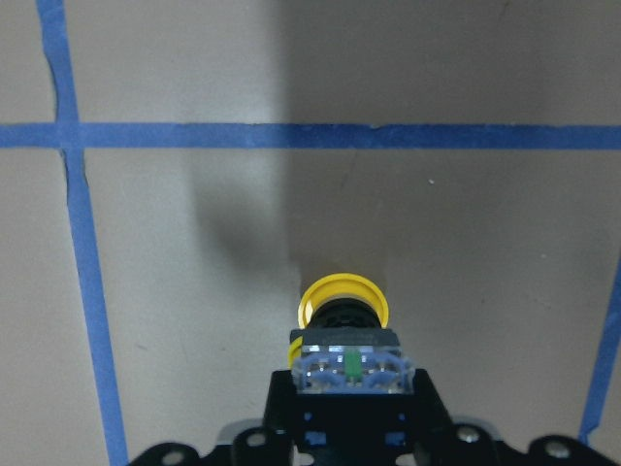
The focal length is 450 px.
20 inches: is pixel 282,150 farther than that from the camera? no
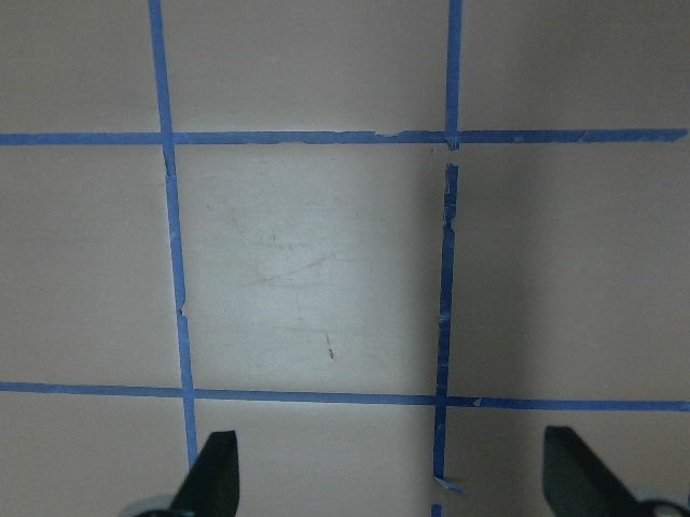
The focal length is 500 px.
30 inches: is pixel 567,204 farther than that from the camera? no
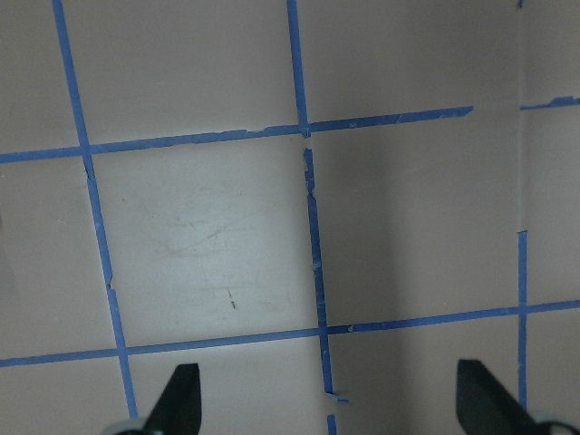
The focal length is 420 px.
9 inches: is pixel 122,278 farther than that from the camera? yes
